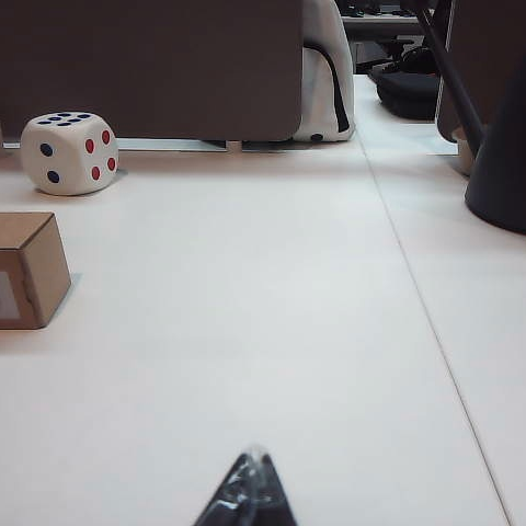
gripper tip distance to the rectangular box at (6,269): 13 in
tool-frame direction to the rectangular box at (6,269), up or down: down
